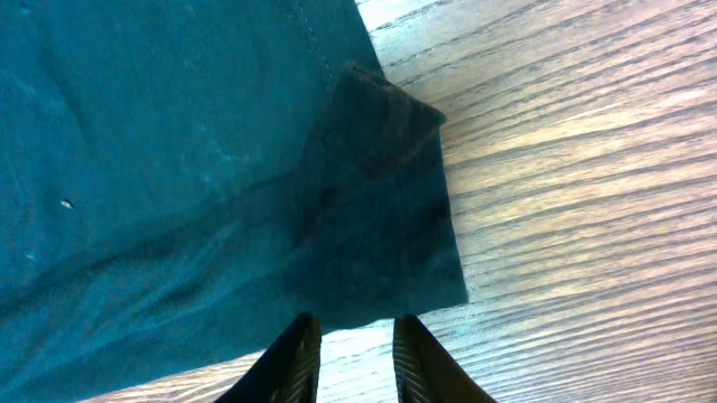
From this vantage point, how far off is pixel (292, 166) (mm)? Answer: 138 millimetres.
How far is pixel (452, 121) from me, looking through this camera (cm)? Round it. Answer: 13 centimetres.
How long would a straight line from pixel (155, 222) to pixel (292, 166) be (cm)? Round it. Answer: 6 centimetres.
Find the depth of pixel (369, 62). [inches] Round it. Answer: 5 inches.
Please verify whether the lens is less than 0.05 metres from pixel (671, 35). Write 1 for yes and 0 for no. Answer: 0
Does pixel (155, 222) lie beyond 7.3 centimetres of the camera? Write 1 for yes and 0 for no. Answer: 1
